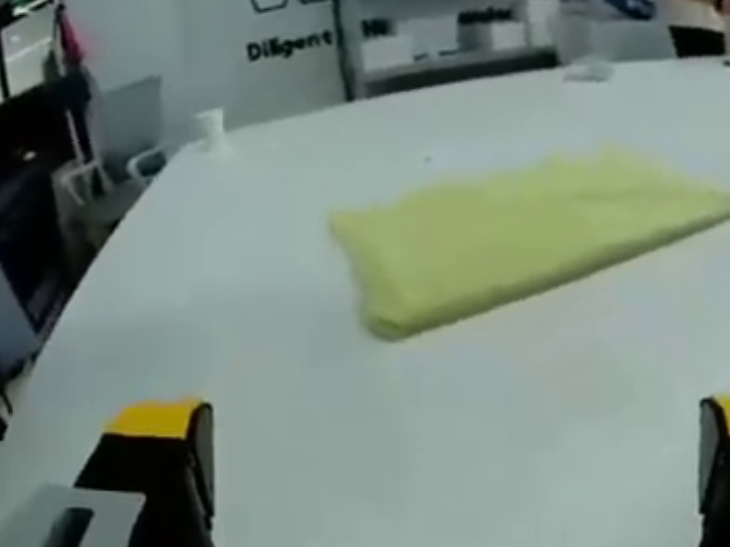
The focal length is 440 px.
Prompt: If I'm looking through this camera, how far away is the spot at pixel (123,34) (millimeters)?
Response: Around 1970 millimeters.

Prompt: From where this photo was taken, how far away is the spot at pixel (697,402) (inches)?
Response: Around 7.1 inches.

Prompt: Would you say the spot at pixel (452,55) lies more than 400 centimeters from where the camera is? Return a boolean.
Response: False

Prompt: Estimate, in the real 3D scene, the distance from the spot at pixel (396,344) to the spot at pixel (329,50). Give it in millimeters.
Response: Around 2632 millimeters.

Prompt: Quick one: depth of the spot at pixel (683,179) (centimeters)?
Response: Around 38.2 centimeters.

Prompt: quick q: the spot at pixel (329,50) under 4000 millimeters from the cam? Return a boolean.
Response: True

